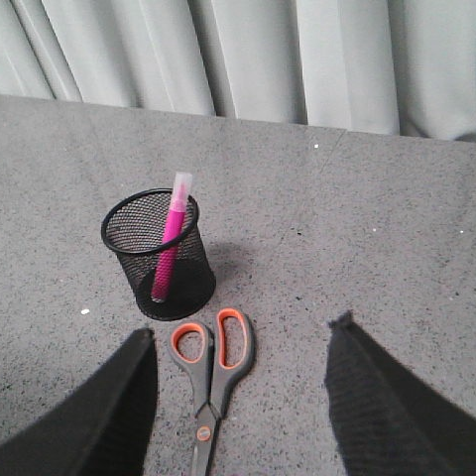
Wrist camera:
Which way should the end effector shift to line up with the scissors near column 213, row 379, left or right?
left
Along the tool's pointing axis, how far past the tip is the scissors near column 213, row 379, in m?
0.235
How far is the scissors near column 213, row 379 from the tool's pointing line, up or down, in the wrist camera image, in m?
down by 0.188
